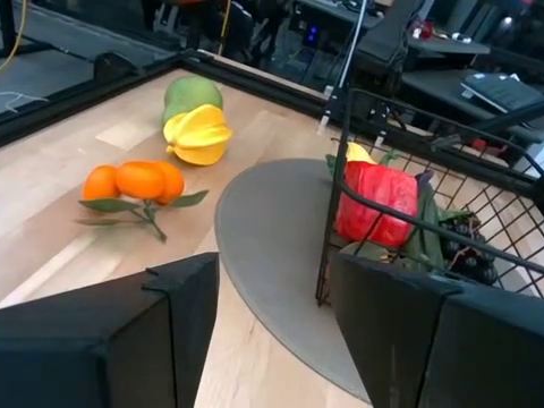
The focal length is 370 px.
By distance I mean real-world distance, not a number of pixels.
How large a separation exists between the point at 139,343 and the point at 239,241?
0.32 metres

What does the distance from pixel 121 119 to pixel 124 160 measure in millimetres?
105

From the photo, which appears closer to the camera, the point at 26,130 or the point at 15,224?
the point at 15,224

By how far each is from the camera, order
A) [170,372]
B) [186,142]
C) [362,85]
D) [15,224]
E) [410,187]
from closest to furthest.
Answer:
[170,372] < [15,224] < [410,187] < [186,142] < [362,85]

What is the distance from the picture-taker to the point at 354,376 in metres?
0.28

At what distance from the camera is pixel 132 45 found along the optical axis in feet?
10.29

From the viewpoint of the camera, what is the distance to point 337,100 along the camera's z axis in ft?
2.44

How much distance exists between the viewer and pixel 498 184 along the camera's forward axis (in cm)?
71.3

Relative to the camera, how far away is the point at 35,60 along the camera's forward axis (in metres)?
2.41

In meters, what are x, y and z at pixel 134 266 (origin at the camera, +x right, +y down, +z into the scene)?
(-0.117, 0.053, 0.302)

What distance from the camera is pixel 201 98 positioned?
19.11 inches

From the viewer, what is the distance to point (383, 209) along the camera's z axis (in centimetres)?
24.4

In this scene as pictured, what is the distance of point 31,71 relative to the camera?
2.26 meters

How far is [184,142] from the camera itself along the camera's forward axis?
42.6cm

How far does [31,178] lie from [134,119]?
190 mm

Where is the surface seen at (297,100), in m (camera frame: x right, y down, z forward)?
(0.049, -0.207, 0.741)

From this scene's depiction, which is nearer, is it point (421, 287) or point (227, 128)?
point (421, 287)

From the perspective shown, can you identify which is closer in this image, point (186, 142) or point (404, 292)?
point (404, 292)

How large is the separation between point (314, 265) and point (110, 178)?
212 millimetres

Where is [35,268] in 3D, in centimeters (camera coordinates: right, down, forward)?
(-18.5, 5.0, 27.1)

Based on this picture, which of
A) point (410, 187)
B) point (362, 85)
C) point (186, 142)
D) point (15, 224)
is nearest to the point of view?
point (15, 224)

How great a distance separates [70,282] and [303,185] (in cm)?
31.1

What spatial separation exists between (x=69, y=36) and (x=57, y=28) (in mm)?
200
